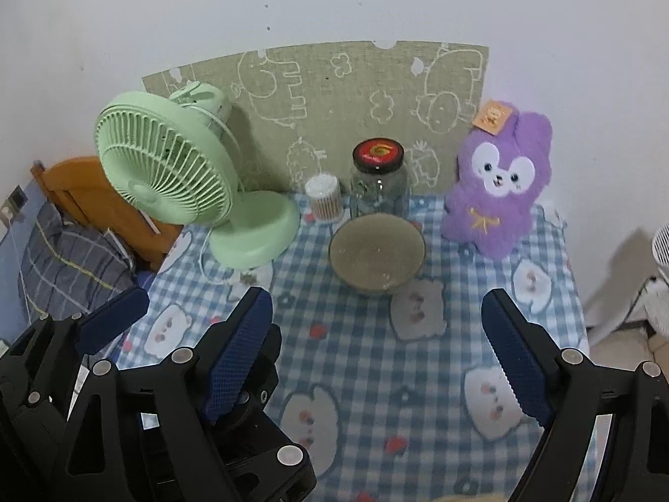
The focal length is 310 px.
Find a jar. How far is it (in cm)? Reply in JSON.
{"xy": [379, 187], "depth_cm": 42.6}
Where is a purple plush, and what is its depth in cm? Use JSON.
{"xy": [505, 171], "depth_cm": 38.4}
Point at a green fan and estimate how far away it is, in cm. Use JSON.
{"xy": [162, 153], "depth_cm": 25.2}
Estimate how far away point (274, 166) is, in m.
0.545
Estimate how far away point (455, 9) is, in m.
0.321
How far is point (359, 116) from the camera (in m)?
0.456
